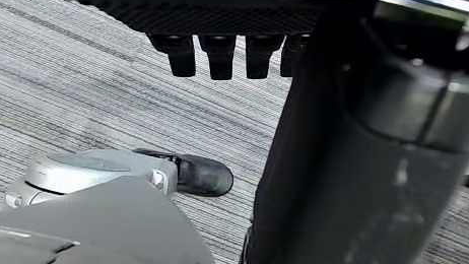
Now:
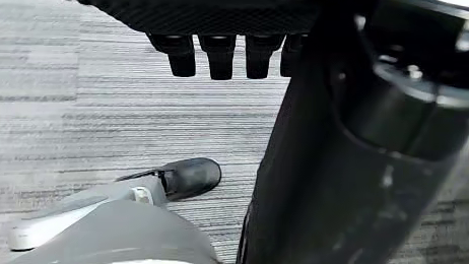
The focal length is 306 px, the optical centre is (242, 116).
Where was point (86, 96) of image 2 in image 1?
[142, 62]
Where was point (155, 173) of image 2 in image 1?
[173, 158]
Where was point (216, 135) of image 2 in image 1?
[243, 148]
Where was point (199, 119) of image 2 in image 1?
[234, 125]
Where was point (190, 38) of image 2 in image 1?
on the gripper
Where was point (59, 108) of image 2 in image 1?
[115, 62]
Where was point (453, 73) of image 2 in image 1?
on the gripper
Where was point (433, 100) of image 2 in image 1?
on the gripper
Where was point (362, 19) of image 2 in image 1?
on the gripper
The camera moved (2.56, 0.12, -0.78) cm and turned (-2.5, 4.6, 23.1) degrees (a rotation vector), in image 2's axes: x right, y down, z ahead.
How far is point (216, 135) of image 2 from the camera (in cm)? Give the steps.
Match in image 1: (243, 148)
Lens distortion: small
With the camera's turn undone = (243, 148) rotated by (2.5, -4.6, -23.1) degrees = (229, 137)
Parallax in x = 229 - 216 = 13 px
Pixels from centre = 229 - 242 = -13 px
Depth = (focal length * move right - pixels from centre * move ahead) / parallax = (306 * 2.56 - (-13) * (-0.78)) / 13 = (783.36 - 10.14) / 13 = 773.22 / 13 = 59.5 cm
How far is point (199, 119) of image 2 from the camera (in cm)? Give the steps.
Match in image 1: (234, 125)
Lens distortion: small
With the camera's turn undone = (234, 125) rotated by (2.5, -4.6, -23.1) degrees = (212, 119)
Parallax in x = 212 - 199 = 13 px
Pixels from centre = 212 - 242 = -30 px
Depth = (focal length * move right - pixels from centre * move ahead) / parallax = (306 * 2.56 - (-30) * (-0.78)) / 13 = (783.36 - 23.4) / 13 = 759.96 / 13 = 58.5 cm
